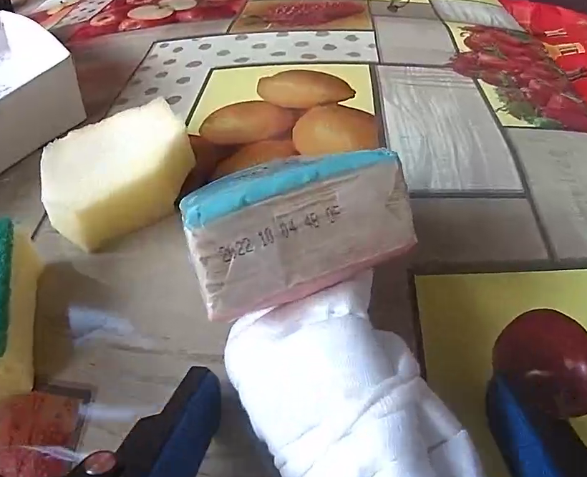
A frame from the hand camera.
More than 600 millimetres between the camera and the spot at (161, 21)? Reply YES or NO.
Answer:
NO
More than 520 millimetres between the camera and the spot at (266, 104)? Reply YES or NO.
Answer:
NO
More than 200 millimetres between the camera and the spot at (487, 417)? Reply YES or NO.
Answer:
NO
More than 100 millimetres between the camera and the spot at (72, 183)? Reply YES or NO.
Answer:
YES
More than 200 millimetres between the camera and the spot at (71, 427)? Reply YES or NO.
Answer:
NO
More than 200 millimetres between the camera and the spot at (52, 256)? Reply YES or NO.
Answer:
NO
